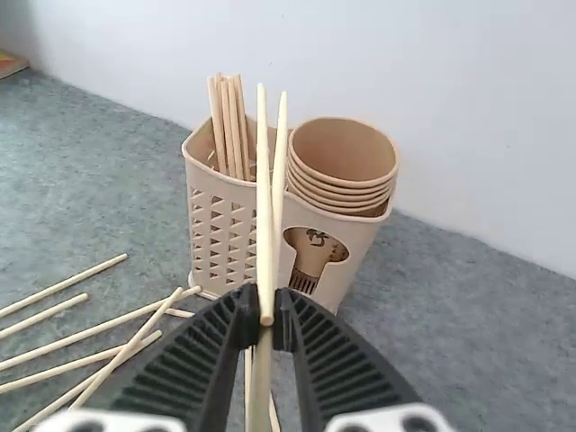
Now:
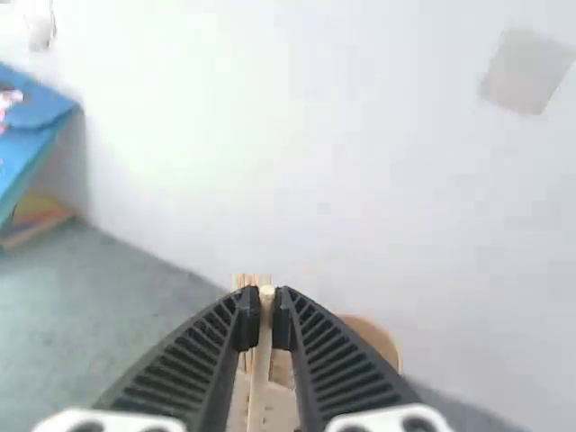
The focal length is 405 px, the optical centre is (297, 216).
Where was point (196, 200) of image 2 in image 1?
[159, 30]
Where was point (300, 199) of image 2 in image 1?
[279, 15]
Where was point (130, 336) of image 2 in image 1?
[107, 184]
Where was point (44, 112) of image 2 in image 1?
out of view
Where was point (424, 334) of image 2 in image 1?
[419, 168]
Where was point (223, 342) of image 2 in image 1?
on the gripper
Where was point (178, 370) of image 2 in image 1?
on the gripper
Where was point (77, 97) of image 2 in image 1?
out of view
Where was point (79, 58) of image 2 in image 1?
out of view
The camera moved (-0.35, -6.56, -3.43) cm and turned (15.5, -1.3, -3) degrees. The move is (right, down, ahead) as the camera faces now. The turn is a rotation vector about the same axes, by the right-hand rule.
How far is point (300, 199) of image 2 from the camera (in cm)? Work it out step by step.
Same point in image 1: (279, 15)
Lens distortion: small
With the camera's turn undone = (279, 15) rotated by (-15.5, 1.3, 3) degrees = (296, 138)
Shift in y = 138 - 199 = -61 px
Pixels from centre = 138 - 216 = -78 px
Depth = (focal length · move down - pixels from centre · move ahead) / shift = (405 · (-6.56) - (-78) · (-3.43)) / (-61) = (-2656.8 - 267.54) / (-61) = -2924.34 / (-61) = 47.9 cm
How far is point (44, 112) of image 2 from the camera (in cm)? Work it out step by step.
Same point in image 1: out of view, so can't triangulate
Estimated depth ≈ 52.3 cm
